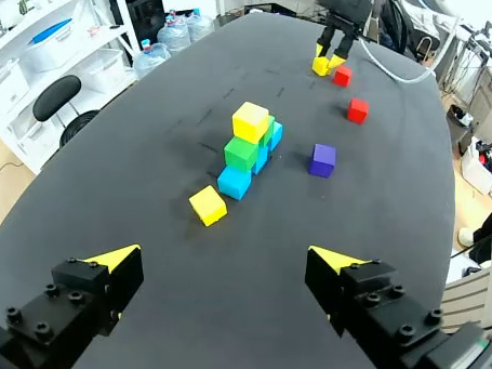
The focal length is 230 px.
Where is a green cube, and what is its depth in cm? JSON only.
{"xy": [240, 153], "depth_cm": 25.0}
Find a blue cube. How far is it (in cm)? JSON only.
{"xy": [233, 182], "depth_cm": 26.3}
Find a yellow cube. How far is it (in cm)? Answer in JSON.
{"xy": [209, 205], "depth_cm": 25.1}
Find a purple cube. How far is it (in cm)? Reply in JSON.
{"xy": [322, 166], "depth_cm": 27.4}
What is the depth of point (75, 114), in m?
1.355
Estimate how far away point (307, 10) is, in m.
2.432
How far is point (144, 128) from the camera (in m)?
0.375
